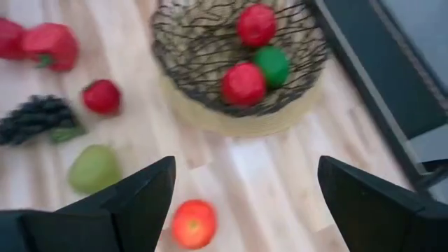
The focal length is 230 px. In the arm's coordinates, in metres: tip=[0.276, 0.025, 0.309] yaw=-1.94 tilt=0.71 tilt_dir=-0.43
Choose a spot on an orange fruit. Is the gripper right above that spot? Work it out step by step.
Orange fruit: pixel (194, 223)
Spot straight below the gripper: (223, 199)
Gap right in the picture ≈ -0.046 m
Gap up in the picture ≈ -0.038 m
Picture right, in the arm's axes = (cos(yaw), sin(yaw)) = (cos(-1.94), sin(-1.94)) = (-0.361, -0.933)
Picture up, in the arm's axes = (-sin(yaw), cos(yaw)) = (0.933, -0.361)
Move = gap right × picture right + gap up × picture up = -0.046 × (-0.361, -0.933) + (-0.038) × (0.933, -0.361) = (-0.019, 0.057) m
New position = tip + move = (0.276, 0.025) + (-0.019, 0.057) = (0.257, 0.082) m
Distance to move = √((-0.019)² + 0.057²) = 0.060 m
Lined up (within 0.02 m)? 0.060 ≥ 0.02, so no
